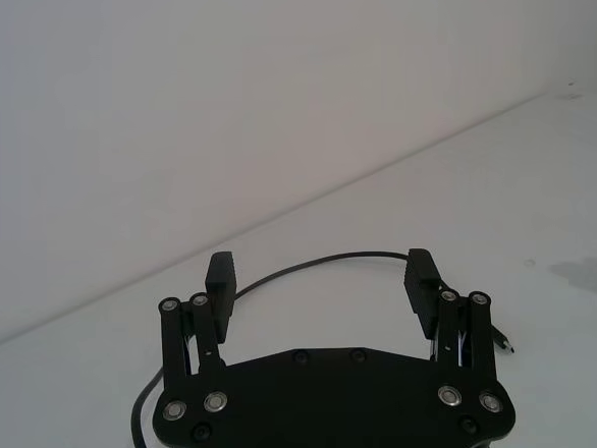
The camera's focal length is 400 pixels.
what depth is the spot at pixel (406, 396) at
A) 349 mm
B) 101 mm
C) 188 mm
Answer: B)
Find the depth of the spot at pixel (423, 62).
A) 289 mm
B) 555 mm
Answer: B)
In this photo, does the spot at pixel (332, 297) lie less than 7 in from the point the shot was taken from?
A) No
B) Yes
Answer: A)
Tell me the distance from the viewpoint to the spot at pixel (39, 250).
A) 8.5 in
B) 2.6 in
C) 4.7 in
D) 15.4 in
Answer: D)
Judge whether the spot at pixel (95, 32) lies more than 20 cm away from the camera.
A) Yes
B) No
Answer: A)
